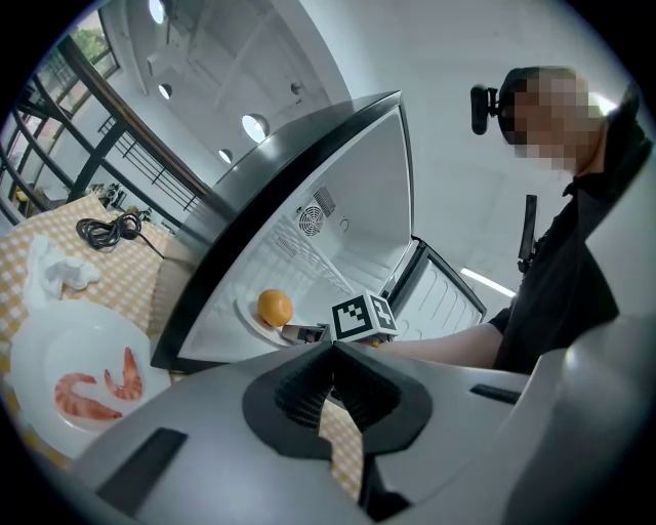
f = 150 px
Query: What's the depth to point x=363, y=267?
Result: approx. 48.3 centimeters
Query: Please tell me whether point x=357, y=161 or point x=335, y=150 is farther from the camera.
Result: point x=357, y=161
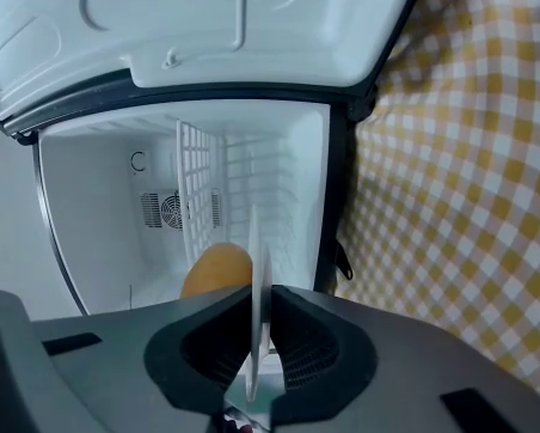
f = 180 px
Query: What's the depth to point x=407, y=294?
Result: approx. 13.5 centimeters
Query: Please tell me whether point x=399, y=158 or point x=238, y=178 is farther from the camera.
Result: point x=238, y=178
